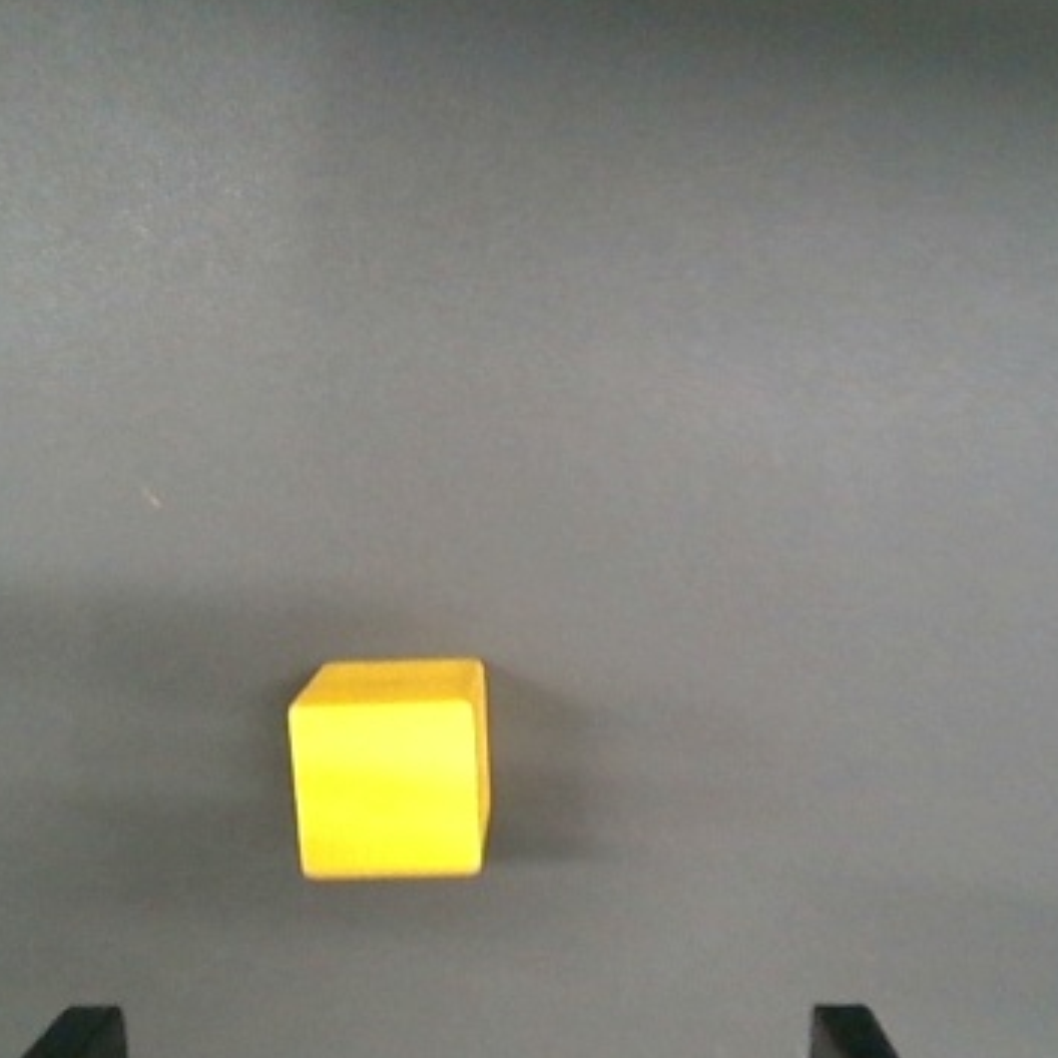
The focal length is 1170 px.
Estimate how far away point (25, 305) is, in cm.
33.3
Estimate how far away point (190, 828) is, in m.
0.360
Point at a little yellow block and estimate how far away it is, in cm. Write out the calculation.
Position in the image: (383, 734)
Opposite edges: (293, 772), (489, 766)
Size in pixels = √((489 - 293)² + (772 - 766)²) = 196 px
Actual size ≈ 5.0 cm
Depth = focal length × actual size / size in pixels = 1170 × 5.0 / 196 = 29.8 cm
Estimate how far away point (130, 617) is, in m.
0.349
